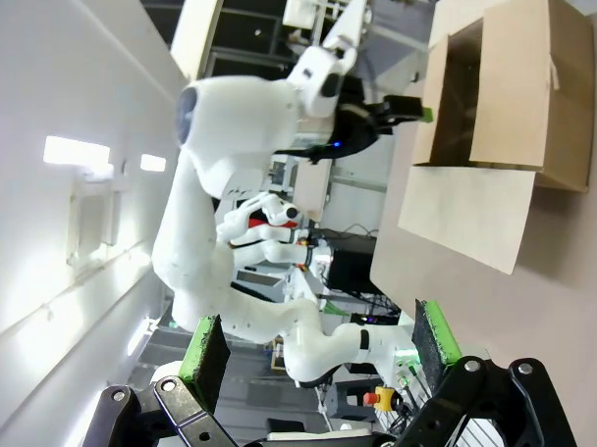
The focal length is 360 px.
1. is the spot at column 554, row 93 further away than 0.19 m from cam
yes
2. please estimate depth for the spot at column 131, row 128
No need to be exact.
3.4 m
3. I need to know if the spot at column 500, row 56 is closer than 0.2 m to the camera.
no
4. How much distance separates the camera from the spot at column 84, row 363? No need to be exact.
2.8 m
